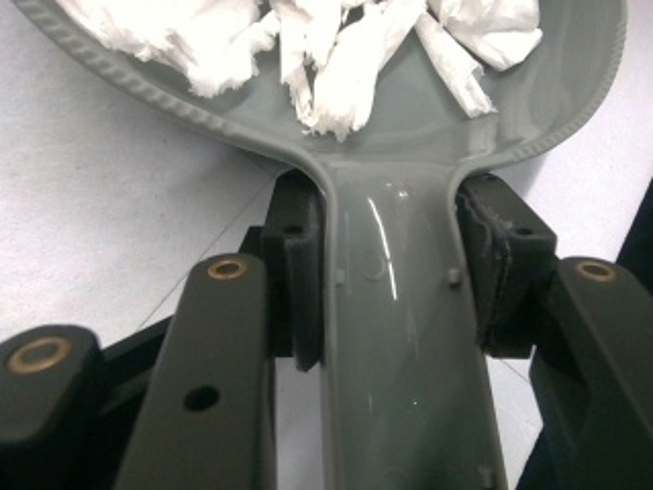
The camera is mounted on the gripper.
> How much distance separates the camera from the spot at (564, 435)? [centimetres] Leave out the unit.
6.8
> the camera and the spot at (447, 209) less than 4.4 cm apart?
no
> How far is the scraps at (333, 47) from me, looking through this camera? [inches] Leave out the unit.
4.6
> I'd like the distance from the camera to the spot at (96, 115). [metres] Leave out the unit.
0.115
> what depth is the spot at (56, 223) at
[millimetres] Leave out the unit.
107
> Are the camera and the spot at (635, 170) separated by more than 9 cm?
yes
